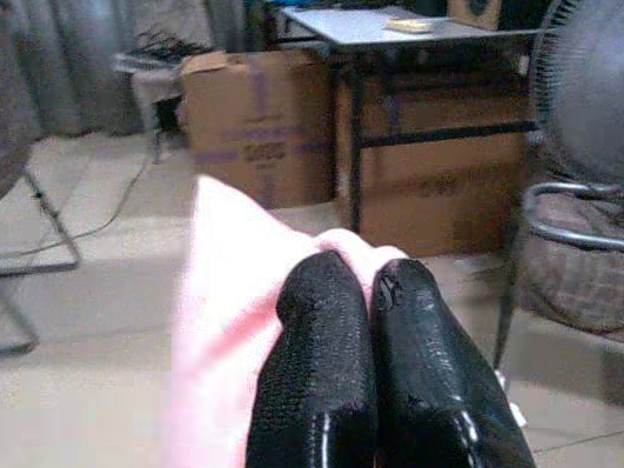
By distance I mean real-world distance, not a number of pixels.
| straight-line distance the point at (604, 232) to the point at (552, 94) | 254 mm. |
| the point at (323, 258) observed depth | 84 mm. |
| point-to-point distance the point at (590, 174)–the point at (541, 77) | 208 mm. |
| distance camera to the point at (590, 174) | 855 mm. |
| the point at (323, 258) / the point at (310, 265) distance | 3 mm. |
